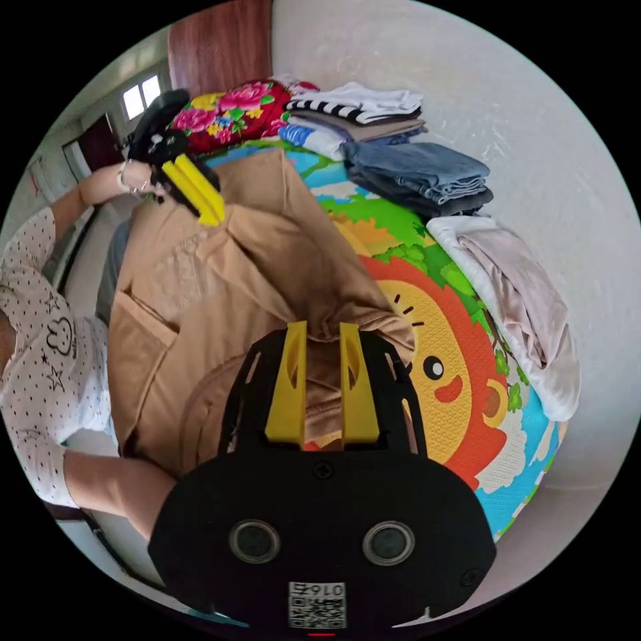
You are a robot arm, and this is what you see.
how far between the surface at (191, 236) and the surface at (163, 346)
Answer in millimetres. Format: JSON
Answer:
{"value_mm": 241}
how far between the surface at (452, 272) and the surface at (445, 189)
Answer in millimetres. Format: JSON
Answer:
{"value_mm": 188}
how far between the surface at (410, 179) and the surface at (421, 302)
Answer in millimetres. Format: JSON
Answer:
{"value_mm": 284}
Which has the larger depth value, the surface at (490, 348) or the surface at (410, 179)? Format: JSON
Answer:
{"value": "surface at (410, 179)"}
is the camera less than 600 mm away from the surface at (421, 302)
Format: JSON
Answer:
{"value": true}
